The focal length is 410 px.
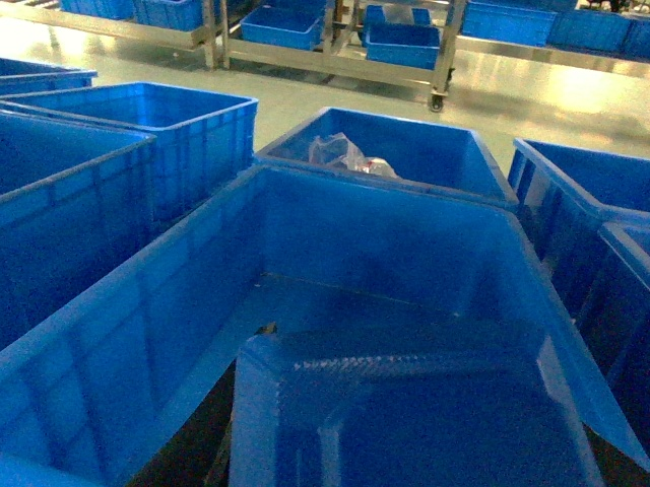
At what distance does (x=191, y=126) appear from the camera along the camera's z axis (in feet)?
2.253

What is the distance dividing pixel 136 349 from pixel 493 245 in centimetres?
38.4

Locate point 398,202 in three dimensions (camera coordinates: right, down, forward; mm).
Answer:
(82, -63, 506)

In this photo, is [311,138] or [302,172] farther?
[311,138]

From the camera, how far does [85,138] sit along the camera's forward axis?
593 mm

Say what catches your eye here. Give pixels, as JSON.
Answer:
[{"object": "empty blue bin", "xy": [335, 245]}]

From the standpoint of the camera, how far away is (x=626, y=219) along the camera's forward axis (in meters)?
0.483

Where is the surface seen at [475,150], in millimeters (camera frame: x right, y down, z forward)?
(275, -197, 782)

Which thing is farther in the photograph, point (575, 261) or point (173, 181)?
point (173, 181)

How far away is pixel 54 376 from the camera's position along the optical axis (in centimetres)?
22.4

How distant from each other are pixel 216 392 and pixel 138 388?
0.272m

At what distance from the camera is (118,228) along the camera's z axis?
1.745ft

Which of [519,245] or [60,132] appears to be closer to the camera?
[519,245]

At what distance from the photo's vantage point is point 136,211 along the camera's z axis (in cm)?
56.6

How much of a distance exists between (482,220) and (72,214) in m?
0.463

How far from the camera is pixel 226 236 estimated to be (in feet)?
1.424

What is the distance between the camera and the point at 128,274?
0.278 meters

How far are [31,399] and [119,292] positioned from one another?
0.256ft
